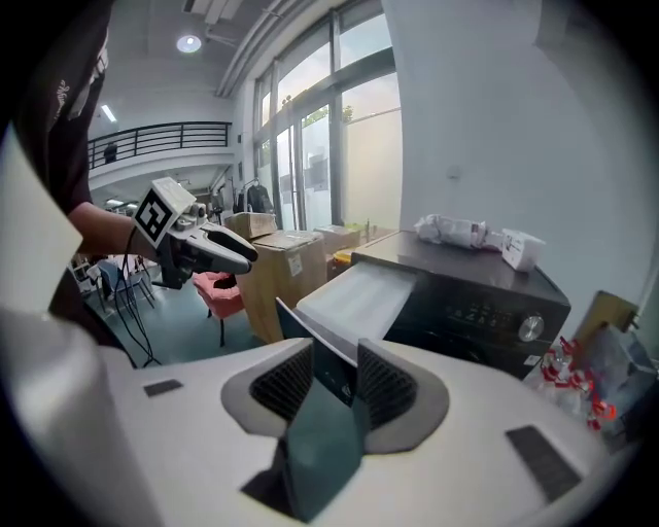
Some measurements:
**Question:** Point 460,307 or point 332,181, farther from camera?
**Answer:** point 332,181

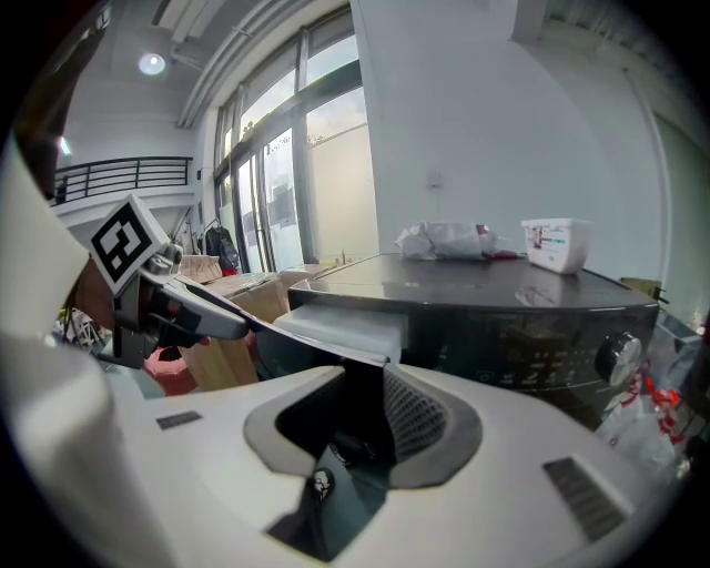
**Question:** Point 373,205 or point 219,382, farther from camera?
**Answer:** point 373,205

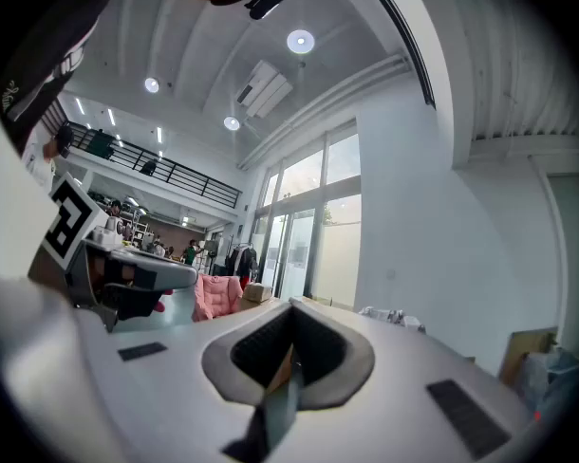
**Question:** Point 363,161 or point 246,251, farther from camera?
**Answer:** point 246,251

